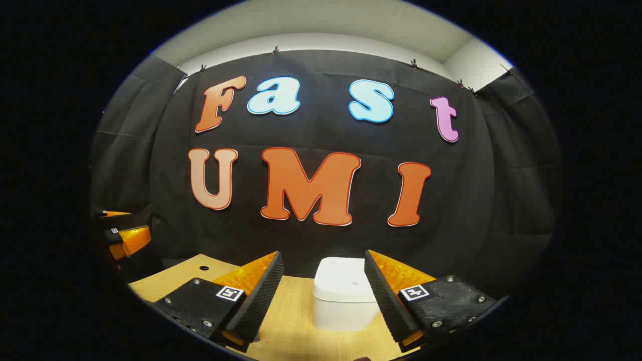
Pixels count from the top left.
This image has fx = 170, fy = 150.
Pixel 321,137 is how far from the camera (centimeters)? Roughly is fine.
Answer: Approx. 56cm.
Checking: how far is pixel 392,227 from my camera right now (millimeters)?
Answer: Approx. 586mm.
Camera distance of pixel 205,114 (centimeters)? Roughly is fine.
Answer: Approx. 55cm.
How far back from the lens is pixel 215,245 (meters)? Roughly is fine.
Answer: Approx. 0.63m.
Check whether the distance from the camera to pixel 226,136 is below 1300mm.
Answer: Yep.
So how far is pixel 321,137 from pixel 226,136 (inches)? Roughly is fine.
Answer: Approx. 16in.
